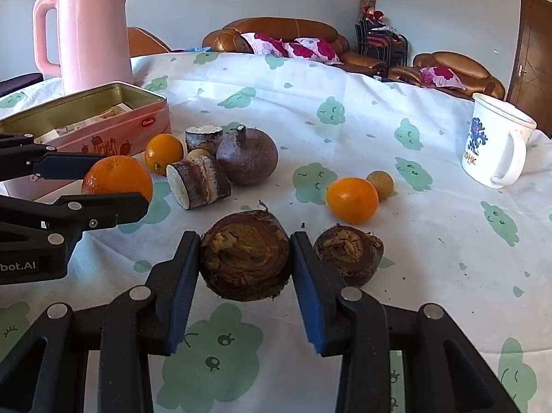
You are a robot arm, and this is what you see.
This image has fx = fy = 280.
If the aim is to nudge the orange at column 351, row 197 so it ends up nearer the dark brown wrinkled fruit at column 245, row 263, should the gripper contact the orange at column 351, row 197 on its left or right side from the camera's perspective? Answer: right
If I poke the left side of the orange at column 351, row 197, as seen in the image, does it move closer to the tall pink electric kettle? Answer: no
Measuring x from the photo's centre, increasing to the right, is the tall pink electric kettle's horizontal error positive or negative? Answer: negative
